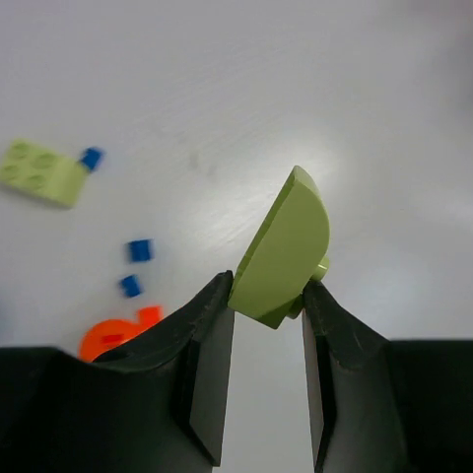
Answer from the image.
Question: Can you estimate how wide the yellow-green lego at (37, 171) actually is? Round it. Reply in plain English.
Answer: The width across the yellow-green lego at (37, 171) works out to 0.03 meters.

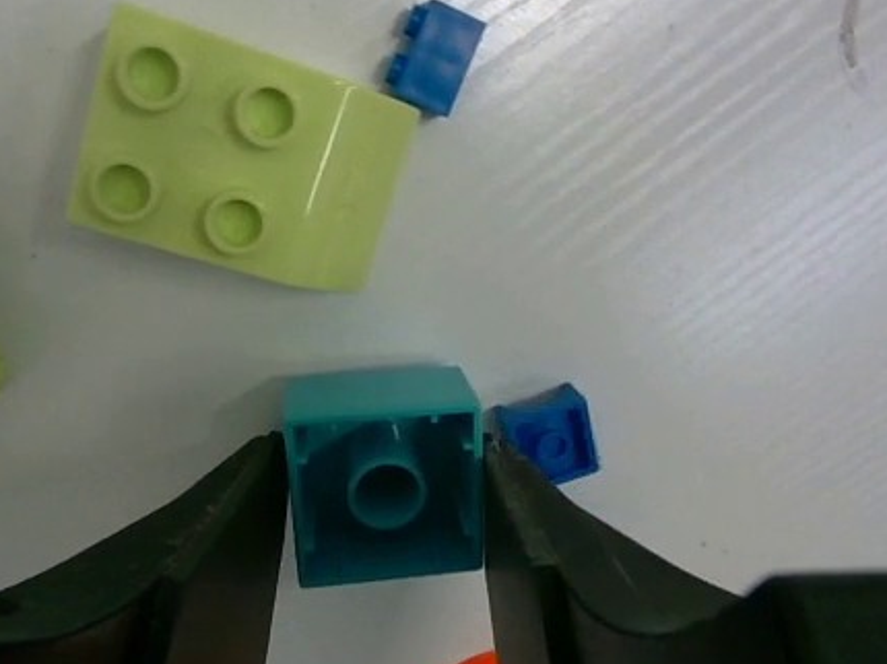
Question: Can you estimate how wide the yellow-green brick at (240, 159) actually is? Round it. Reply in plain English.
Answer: The width across the yellow-green brick at (240, 159) works out to 0.03 meters.

